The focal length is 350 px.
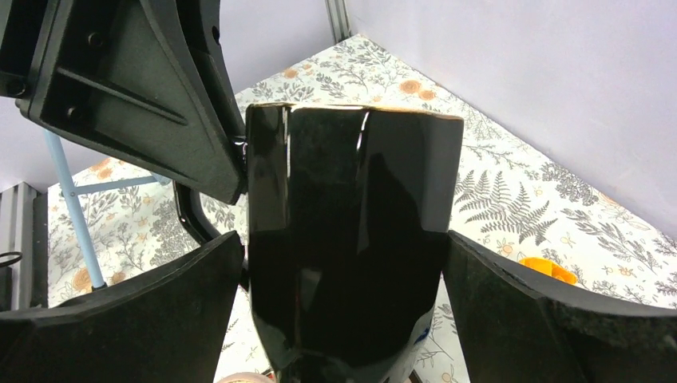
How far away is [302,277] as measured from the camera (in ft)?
0.366

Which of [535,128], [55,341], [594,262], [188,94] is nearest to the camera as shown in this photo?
[55,341]

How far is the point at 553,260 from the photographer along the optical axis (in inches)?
15.57

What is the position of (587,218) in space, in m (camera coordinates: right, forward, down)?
(0.302, 0.420, 0.028)

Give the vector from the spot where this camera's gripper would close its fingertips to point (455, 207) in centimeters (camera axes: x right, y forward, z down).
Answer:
(15.3, 31.2, -0.2)

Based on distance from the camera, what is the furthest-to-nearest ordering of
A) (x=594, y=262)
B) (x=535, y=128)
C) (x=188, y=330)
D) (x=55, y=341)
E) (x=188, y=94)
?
(x=535, y=128), (x=594, y=262), (x=188, y=94), (x=188, y=330), (x=55, y=341)

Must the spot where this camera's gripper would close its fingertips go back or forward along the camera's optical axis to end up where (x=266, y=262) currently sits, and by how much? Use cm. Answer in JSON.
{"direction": "back", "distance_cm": 2.9}

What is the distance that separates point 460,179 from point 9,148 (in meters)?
0.783

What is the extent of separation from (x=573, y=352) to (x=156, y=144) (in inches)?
5.91

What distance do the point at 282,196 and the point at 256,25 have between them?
704 millimetres

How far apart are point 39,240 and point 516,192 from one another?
74.7 cm

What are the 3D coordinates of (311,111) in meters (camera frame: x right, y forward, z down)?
(-0.009, 0.100, -0.024)

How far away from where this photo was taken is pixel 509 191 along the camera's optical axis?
0.461m

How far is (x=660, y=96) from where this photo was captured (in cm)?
33.3

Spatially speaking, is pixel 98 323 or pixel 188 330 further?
pixel 188 330

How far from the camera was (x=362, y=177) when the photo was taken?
0.330ft

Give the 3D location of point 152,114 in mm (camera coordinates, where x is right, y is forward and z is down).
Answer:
(-76, 138, -33)

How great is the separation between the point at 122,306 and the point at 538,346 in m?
0.089

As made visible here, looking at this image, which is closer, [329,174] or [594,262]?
[329,174]

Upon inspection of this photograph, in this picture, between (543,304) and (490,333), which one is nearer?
(543,304)

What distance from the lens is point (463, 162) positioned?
19.88 inches

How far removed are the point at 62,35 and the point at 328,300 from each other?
134 mm

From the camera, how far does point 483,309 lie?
0.103 metres

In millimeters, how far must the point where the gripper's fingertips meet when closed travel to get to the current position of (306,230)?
43

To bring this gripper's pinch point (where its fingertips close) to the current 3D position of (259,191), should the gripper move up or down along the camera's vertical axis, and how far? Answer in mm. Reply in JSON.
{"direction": "up", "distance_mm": 19}

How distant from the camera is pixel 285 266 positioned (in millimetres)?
114

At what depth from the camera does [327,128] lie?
3.90 inches
